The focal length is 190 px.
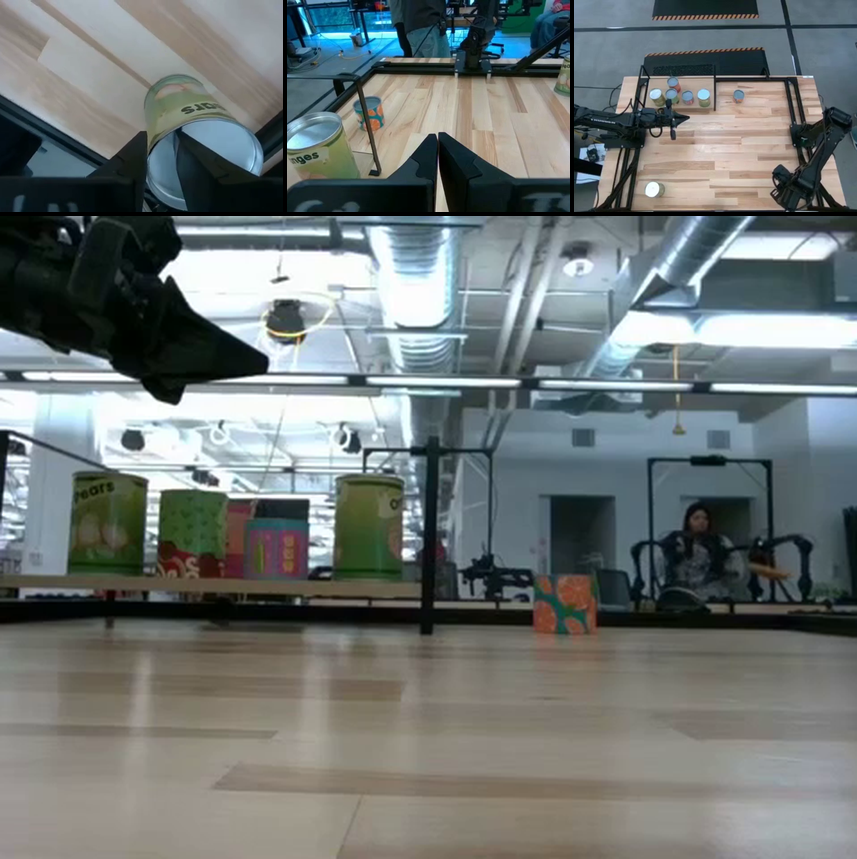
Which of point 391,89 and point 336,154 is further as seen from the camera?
point 391,89

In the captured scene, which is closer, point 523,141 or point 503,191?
point 503,191

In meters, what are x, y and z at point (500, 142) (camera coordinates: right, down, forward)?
(0.142, 0.072, 0.384)

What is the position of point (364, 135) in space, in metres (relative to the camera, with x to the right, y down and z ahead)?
(-0.143, 0.066, 0.413)

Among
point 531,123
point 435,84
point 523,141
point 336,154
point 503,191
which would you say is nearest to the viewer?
point 503,191

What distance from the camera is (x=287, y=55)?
3.445 m

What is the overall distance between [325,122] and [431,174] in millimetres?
202

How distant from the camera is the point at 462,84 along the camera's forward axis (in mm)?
615

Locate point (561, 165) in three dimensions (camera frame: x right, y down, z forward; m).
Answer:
(0.224, 0.101, 0.331)

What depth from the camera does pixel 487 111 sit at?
479 mm

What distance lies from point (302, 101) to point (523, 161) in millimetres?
2764

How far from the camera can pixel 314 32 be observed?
4640mm

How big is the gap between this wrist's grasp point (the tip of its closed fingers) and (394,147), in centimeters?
28.6

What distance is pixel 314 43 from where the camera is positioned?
4659 millimetres

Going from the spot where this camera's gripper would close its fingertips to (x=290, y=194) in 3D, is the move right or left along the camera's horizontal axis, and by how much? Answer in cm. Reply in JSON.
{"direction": "left", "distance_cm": 3.0}

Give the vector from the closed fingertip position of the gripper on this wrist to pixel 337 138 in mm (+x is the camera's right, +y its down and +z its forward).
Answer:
(-105, 16, 95)

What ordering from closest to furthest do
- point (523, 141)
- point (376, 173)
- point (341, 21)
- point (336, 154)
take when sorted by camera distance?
point (336, 154), point (376, 173), point (523, 141), point (341, 21)

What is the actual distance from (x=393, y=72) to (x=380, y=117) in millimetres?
326

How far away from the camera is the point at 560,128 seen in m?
0.414

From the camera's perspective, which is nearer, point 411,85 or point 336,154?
point 336,154

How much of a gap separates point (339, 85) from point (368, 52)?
3665 millimetres

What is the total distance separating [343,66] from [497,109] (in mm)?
3435

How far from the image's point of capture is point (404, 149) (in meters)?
0.375

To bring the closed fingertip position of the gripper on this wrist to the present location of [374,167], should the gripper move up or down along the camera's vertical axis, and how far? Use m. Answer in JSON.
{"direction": "down", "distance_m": 0.088}

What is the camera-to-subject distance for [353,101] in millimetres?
545

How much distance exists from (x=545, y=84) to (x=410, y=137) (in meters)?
0.453

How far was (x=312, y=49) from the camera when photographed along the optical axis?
3838 millimetres
